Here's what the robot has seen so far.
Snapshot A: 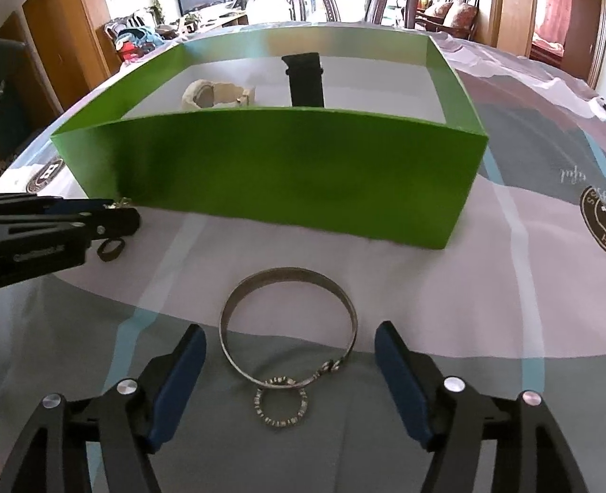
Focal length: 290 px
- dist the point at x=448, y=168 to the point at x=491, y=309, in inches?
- 3.0 inches
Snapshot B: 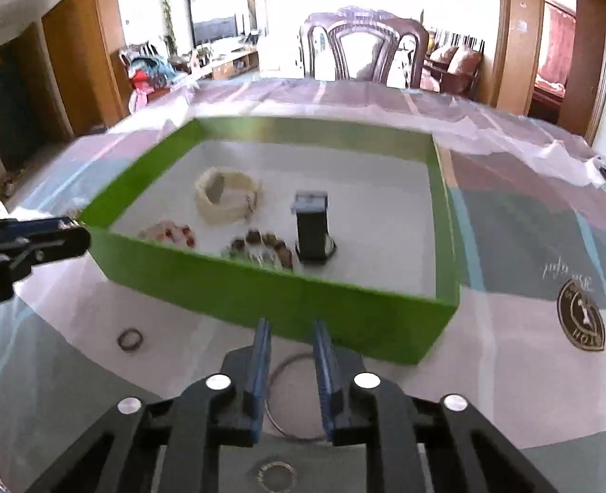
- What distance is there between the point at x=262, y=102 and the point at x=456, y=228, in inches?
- 18.4 inches
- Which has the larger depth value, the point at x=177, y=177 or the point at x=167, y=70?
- the point at x=167, y=70
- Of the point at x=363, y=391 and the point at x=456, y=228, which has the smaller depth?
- the point at x=363, y=391
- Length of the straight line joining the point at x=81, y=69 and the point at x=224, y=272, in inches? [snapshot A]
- 148.7 inches
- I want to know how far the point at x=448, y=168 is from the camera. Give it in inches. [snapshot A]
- 4.3 inches
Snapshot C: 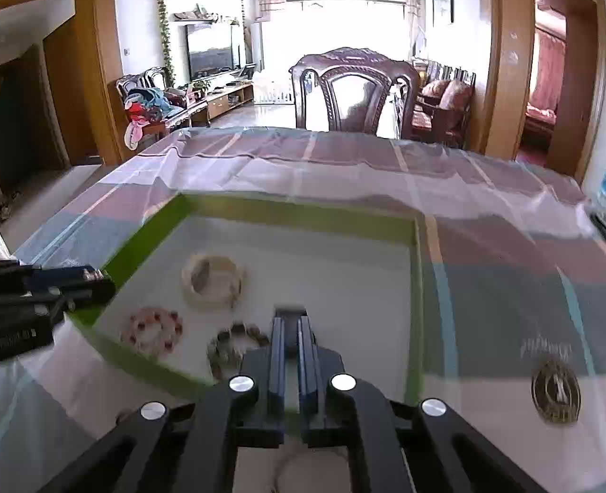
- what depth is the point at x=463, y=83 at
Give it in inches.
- 78.7 inches
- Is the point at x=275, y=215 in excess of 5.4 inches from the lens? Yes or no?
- yes
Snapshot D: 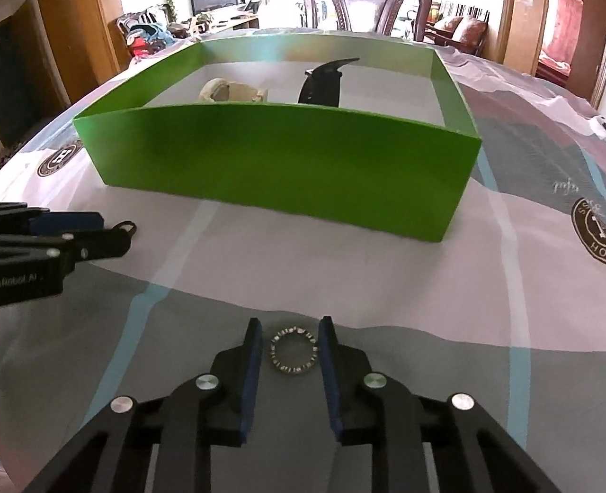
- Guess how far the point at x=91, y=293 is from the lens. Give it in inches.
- 5.8 inches
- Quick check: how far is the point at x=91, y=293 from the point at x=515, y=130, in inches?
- 17.3 inches
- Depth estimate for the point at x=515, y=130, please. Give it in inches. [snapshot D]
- 10.3 inches
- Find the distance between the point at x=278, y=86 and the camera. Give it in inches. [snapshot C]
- 171.2 inches
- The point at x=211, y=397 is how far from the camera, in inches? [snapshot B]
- 2.6 inches
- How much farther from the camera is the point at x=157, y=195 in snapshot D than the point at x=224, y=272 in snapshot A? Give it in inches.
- 2.0 inches
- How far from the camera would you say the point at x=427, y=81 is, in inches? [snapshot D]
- 9.9 inches
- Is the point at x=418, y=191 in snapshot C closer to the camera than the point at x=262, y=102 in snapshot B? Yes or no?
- yes
